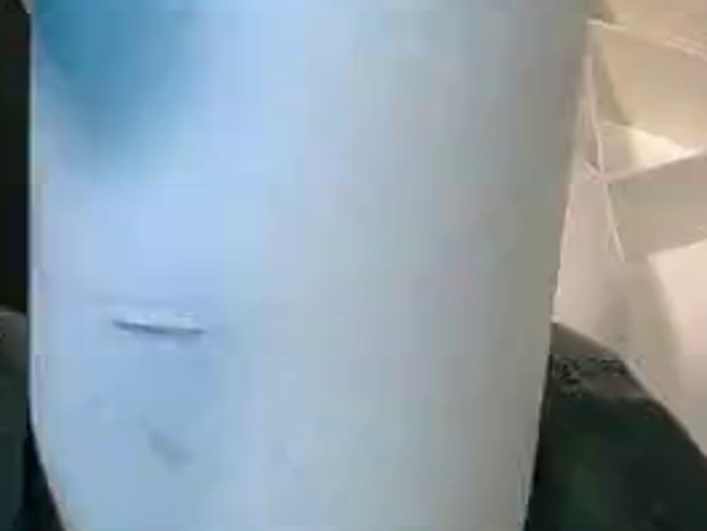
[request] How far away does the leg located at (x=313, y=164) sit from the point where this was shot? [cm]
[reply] 6.6 cm
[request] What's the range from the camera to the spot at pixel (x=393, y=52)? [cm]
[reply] 6.5 cm
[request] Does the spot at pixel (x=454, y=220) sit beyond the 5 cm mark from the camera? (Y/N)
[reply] Y
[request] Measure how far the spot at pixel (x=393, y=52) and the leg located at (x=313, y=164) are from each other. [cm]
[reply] 0.8 cm
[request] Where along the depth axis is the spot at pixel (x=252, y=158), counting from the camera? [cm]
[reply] 6.6 cm
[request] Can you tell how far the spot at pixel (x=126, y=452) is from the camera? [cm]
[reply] 7.1 cm
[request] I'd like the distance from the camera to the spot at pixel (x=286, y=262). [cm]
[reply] 6.7 cm
